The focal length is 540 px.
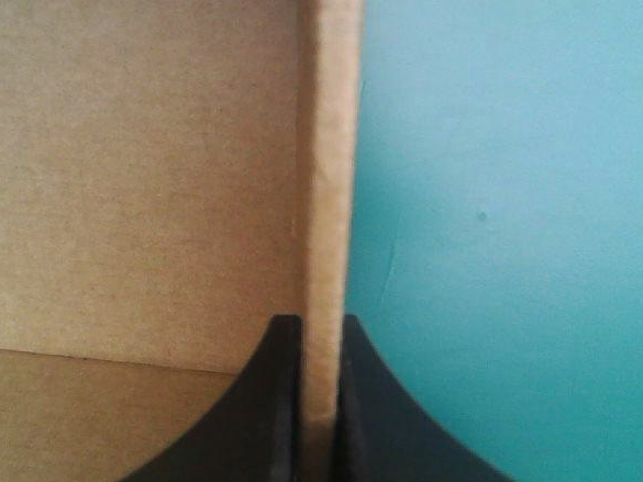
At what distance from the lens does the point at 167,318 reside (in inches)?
7.77

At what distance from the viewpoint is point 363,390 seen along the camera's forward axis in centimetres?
8.8

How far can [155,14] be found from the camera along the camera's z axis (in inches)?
6.49

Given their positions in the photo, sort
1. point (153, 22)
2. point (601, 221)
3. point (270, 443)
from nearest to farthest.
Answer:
point (270, 443) < point (153, 22) < point (601, 221)

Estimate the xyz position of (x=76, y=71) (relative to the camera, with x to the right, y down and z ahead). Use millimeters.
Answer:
(-78, -54, 171)

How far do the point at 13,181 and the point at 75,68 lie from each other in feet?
0.153

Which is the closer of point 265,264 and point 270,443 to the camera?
point 270,443

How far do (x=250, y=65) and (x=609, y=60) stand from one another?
12.8cm

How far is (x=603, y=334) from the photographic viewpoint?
0.719 ft

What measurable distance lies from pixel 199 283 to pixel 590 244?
0.482ft

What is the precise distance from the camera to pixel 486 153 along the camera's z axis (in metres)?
0.204

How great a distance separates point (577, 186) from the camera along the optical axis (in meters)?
0.206

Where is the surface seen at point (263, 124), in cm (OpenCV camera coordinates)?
(-1.9, -3.8, 17.3)

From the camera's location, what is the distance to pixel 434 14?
193 mm

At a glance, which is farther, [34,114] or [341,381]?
[34,114]

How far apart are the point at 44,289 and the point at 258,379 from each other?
14.0cm

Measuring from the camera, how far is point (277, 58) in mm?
168

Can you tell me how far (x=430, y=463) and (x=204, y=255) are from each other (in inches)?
5.25

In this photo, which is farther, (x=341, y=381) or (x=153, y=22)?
(x=153, y=22)

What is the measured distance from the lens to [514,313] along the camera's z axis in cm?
21.9

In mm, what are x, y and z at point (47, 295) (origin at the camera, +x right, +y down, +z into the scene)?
(-100, 20, 198)

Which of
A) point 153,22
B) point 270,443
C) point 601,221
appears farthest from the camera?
point 601,221

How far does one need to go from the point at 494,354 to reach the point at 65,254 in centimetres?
16.8
